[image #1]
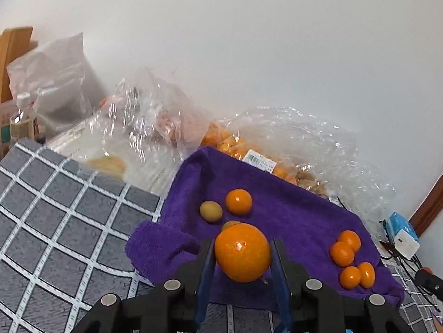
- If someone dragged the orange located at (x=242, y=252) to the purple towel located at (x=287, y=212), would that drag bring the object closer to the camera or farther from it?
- Farther
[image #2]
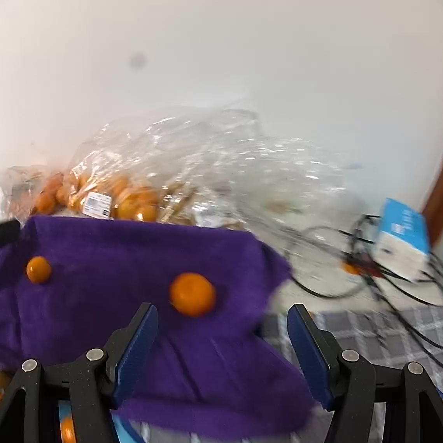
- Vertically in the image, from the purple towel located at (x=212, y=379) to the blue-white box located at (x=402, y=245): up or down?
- Up
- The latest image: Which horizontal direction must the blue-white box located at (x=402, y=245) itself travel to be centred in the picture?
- Left
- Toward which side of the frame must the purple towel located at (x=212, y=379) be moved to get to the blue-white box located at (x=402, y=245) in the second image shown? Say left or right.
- Right
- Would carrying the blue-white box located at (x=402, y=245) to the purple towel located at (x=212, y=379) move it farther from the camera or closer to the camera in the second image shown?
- Closer
